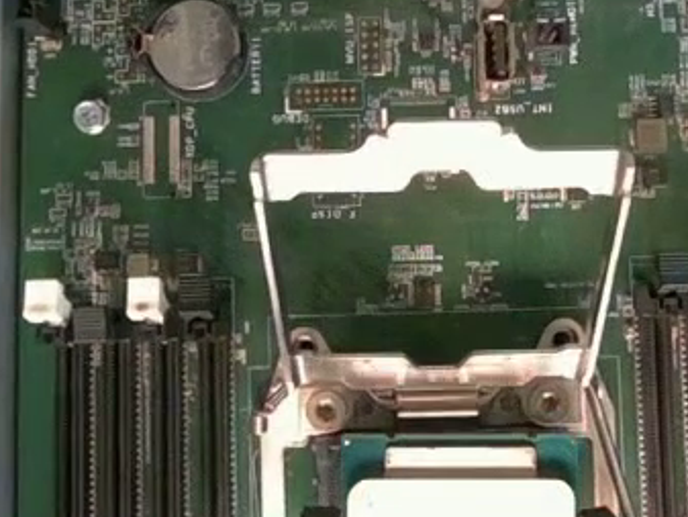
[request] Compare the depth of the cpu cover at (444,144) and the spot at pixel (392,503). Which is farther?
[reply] The spot at pixel (392,503)
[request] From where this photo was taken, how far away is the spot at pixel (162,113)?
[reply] 182 mm
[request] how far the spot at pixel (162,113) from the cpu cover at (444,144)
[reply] 84 mm
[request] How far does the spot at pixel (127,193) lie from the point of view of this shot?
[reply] 182 mm
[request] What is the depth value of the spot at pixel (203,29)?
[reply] 174 mm
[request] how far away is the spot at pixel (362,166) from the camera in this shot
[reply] 127 mm
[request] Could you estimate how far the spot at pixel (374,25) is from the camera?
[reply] 178 mm
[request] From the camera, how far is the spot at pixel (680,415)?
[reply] 168 mm
